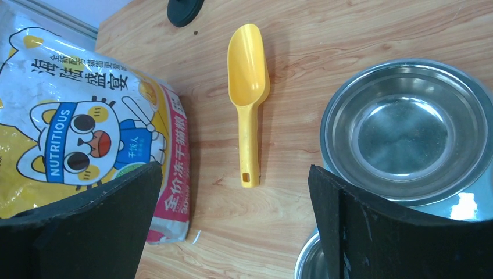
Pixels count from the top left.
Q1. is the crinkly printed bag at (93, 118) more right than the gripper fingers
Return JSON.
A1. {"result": false}

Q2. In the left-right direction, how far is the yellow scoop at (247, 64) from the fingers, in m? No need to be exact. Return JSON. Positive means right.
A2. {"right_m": 0.01}

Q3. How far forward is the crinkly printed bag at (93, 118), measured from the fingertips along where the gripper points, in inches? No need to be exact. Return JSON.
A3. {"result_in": 5}

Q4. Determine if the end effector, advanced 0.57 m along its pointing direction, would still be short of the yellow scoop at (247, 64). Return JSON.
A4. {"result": false}

